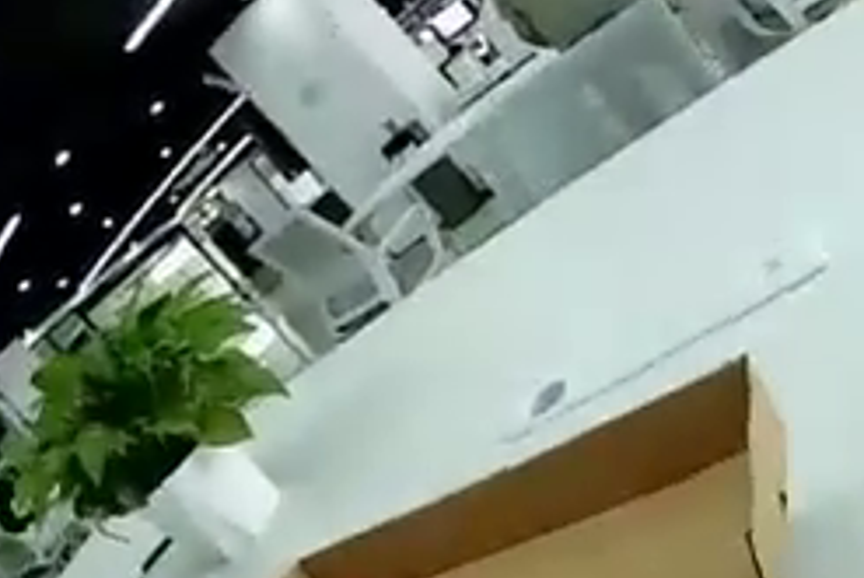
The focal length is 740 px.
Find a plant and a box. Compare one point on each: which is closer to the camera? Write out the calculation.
Plant: pixel (166, 383), depth ≈ 80.3 cm
Box: pixel (606, 548), depth ≈ 31.0 cm
Compare the depths: 31.0 < 80.3
Closer: box
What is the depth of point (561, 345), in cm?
66.7
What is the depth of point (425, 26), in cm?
530.6
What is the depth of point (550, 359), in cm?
66.1
